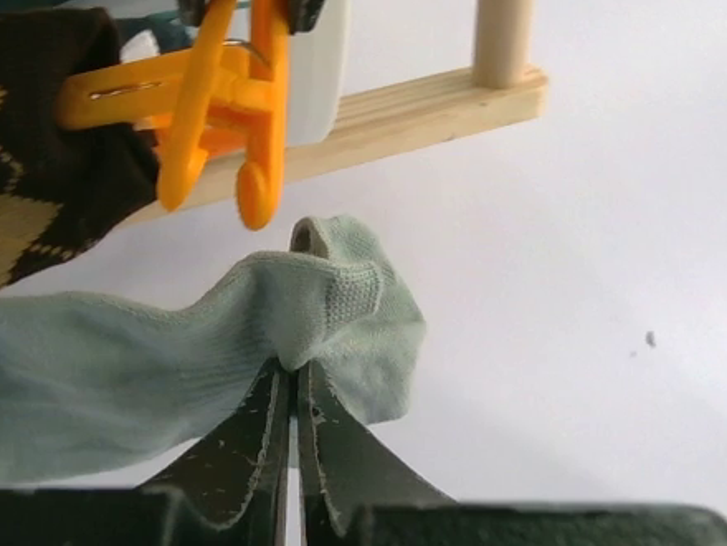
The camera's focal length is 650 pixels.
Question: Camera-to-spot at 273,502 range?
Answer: About 0.072 meters.

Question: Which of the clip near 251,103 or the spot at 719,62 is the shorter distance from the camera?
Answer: The clip near 251,103.

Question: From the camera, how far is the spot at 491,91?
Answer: About 0.352 meters.

